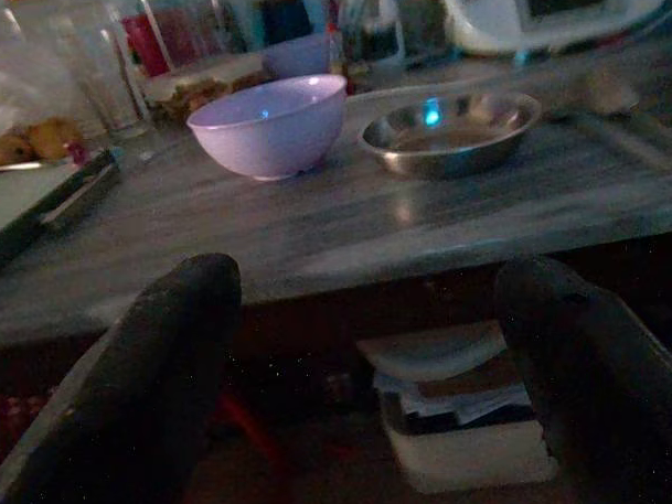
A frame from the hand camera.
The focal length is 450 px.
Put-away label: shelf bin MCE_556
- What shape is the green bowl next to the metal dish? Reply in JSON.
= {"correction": "The bowl next to the metal dish is light purple, not green.", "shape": "round"}
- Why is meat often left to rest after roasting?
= So it keeps its juices when cut
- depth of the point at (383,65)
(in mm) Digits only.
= 729
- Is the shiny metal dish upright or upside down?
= The metal dish is upright, with its open side facing up.
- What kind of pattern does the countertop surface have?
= The countertop has a streaky grey pattern.
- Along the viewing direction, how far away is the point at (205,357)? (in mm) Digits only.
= 79
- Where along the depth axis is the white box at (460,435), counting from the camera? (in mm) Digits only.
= 809
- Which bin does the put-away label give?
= MCE_556
